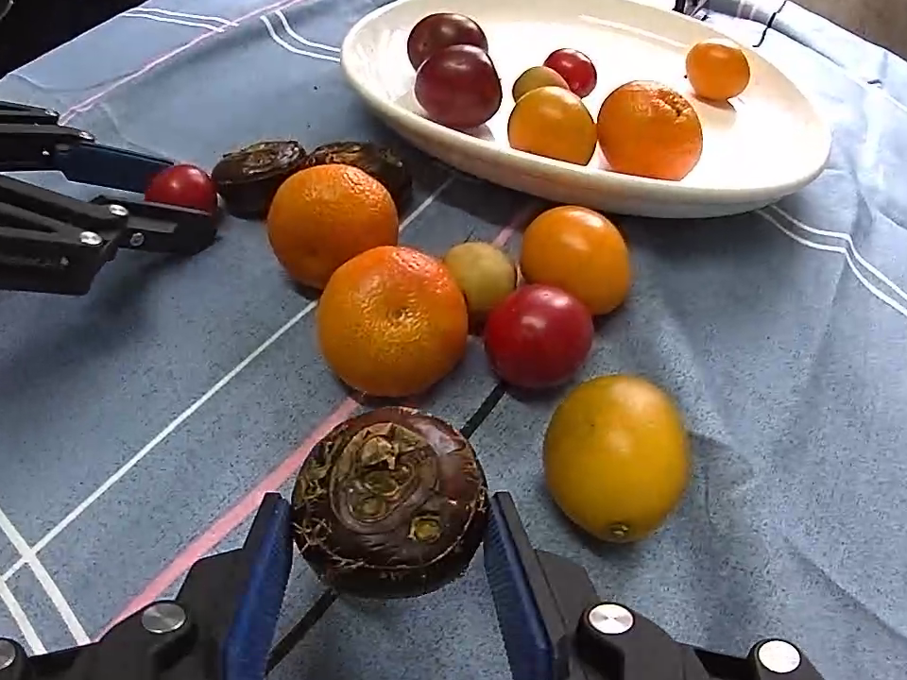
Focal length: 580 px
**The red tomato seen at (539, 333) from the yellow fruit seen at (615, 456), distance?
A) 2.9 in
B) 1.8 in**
B)

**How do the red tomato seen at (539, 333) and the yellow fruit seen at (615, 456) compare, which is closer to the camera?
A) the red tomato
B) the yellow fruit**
B)

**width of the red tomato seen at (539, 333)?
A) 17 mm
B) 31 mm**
B)

